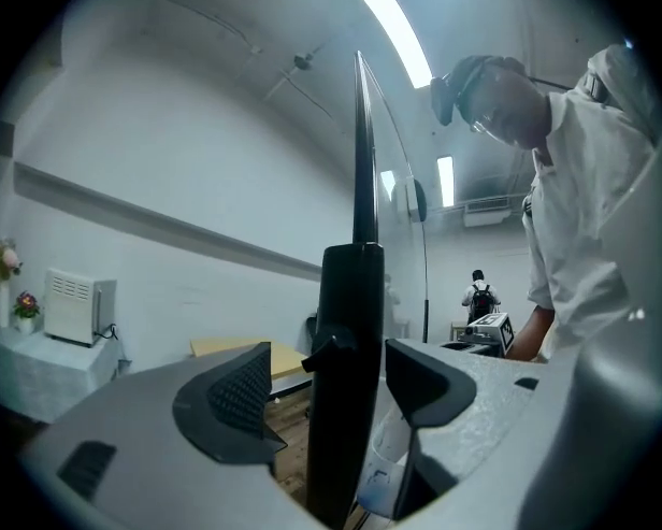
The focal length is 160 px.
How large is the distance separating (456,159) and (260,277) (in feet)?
11.084

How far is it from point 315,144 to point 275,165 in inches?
34.86

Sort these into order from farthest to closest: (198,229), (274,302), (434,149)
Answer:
(434,149) → (274,302) → (198,229)

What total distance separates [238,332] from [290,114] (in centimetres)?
237.5

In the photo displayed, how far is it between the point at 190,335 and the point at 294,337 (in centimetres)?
97.6

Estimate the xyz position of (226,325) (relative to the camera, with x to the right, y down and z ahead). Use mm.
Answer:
(-802, 463, 1084)

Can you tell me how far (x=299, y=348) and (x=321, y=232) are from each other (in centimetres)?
136.9

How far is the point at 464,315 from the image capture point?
9.550 ft

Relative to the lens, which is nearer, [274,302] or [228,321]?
[228,321]

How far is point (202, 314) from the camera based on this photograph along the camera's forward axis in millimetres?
958

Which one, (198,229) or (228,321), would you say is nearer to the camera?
(198,229)

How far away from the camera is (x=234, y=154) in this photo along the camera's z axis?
3.628 feet

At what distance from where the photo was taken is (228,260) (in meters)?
1.133

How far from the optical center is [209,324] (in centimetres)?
98.4

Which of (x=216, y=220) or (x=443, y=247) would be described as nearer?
(x=216, y=220)

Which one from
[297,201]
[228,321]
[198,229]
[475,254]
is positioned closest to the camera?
[198,229]

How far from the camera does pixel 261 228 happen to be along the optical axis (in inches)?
52.28

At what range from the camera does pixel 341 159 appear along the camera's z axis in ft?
7.199

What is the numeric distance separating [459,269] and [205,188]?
4497mm

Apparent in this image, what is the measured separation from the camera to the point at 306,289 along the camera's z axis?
1770 millimetres

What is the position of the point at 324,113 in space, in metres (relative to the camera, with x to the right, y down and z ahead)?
(-0.086, -1.761, 1.472)

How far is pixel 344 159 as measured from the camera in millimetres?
2193

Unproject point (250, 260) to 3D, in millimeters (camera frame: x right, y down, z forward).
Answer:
(-669, -35, 1281)
